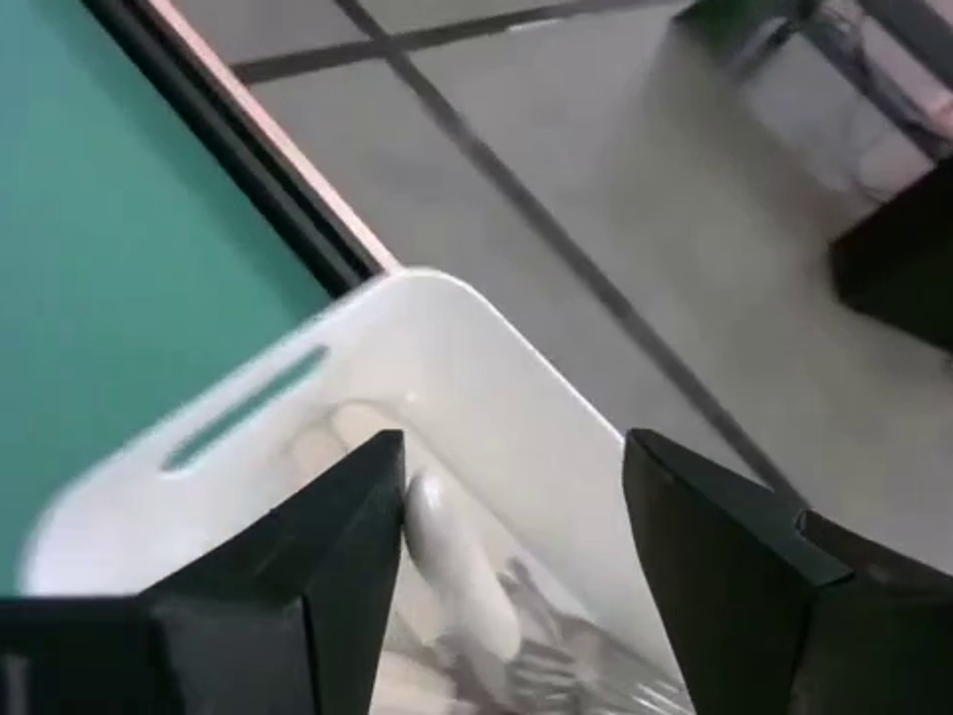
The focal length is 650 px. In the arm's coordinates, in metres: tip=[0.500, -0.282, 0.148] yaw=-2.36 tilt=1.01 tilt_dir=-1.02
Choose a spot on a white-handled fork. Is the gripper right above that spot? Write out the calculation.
White-handled fork: at (445, 567)
Where the gripper would land: (356, 627)
Offset right in the image: about -0.013 m (as if seen from straight overhead; perspective puts the point's pixel right of the landing spot)
Offset up in the image: about -0.018 m (as if seen from straight overhead; perspective puts the point's pixel above the landing spot)
Image right, in the arm's axes = (cos(yaw), sin(yaw)) = (cos(-2.36), sin(-2.36)) = (-0.710, -0.704)
Image up, in the arm's axes = (-sin(yaw), cos(yaw)) = (0.704, -0.710)
Move = offset right * image right + offset up * image up = -0.013 * (-0.710, -0.704) + (-0.018) * (0.704, -0.710) = (-0.003, 0.022) m
Goal = tip + move = (0.500, -0.282) + (-0.003, 0.022) = (0.497, -0.260) m
Distance to move = sqrt((-0.003)^2 + 0.022^2) = 0.022 m
Lined up (within 0.02 m)? 0.022 >= 0.02, so no
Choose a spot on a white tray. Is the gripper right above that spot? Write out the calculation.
White tray: at (431, 378)
Where the gripper would land: (356, 627)
Offset right in the image: about 0.010 m
Offset up in the image: about 0.074 m
Image right, in the arm's axes = (cos(yaw), sin(yaw)) = (cos(-2.36), sin(-2.36)) = (-0.710, -0.704)
Image up, in the arm's axes = (-sin(yaw), cos(yaw)) = (0.704, -0.710)
Move = offset right * image right + offset up * image up = 0.010 * (-0.710, -0.704) + 0.074 * (0.704, -0.710) = (0.045, -0.060) m
Goal = tip + move = (0.500, -0.282) + (0.045, -0.060) = (0.545, -0.342) m
Distance to move = sqrt(0.045^2 + (-0.060)^2) = 0.075 m
Lined up (within 0.02 m)? 0.075 >= 0.02, so no
